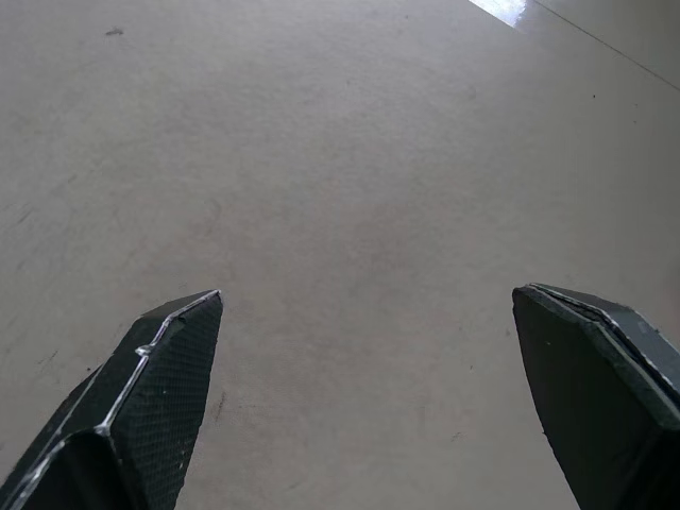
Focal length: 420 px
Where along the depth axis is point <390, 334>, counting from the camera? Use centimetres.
It's 15.6 cm away.
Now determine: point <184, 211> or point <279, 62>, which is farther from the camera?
My answer is point <279, 62>.
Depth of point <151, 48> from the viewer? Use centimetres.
20.4 cm or so.
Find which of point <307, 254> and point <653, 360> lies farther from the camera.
Point <307, 254> sits farther back.
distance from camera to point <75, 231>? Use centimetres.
Maybe 16.0 cm.
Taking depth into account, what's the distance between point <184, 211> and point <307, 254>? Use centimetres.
Looks like 5.3 cm.
